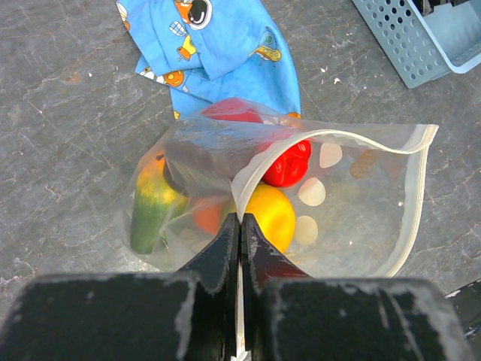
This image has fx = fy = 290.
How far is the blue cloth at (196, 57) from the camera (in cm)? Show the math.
Physical span ≈ 19.0 cm
Edge pixels: (139, 59), (290, 54)
Span in pixels = √((290 − 139)² + (59 − 54)²) = 151 px
Distance = focal length × physical span / span in pixels = 290 × 19.0 / 151 = 36.5 cm
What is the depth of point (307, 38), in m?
0.420
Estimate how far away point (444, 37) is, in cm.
46.5
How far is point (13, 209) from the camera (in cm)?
33.3
